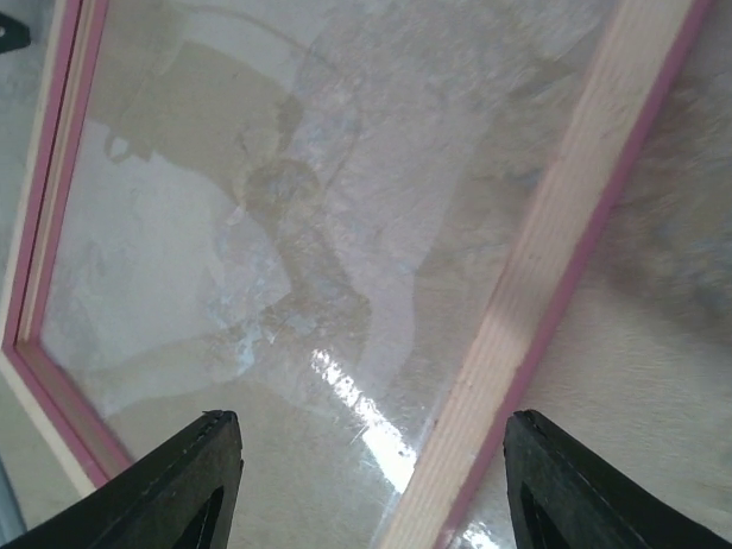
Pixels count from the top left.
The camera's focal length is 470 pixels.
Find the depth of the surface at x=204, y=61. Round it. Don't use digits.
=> twenty-three centimetres
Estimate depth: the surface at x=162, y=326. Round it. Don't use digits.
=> twenty-five centimetres
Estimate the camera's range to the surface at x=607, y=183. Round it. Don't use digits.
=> twelve centimetres
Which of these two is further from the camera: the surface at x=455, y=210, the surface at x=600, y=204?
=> the surface at x=455, y=210
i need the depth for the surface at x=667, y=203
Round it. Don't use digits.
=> twelve centimetres
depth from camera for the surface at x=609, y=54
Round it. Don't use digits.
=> thirteen centimetres
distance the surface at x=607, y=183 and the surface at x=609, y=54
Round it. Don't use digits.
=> four centimetres
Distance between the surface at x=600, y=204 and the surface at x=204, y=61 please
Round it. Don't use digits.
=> twenty centimetres
